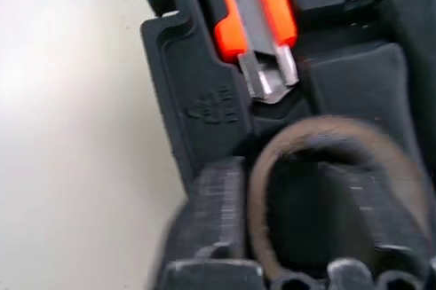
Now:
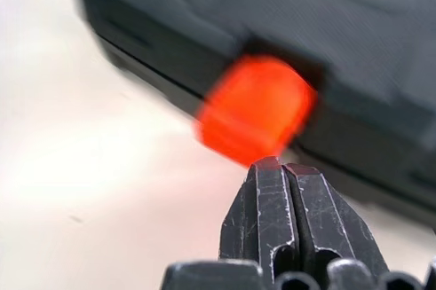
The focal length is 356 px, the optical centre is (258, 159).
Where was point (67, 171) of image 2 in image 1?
out of view
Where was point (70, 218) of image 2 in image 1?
out of view
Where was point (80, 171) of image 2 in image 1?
[10, 89]
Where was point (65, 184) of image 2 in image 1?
out of view
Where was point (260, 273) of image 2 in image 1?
on the gripper
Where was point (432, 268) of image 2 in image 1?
on the gripper
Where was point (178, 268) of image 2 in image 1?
on the gripper
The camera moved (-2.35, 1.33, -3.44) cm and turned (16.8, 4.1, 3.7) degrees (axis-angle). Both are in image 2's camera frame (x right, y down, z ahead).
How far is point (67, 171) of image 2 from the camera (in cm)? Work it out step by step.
Match in image 1: out of view, so can't triangulate
Depth ≈ 16.6 cm
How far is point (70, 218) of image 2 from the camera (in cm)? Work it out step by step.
Match in image 1: out of view, so can't triangulate
Depth ≈ 15.5 cm
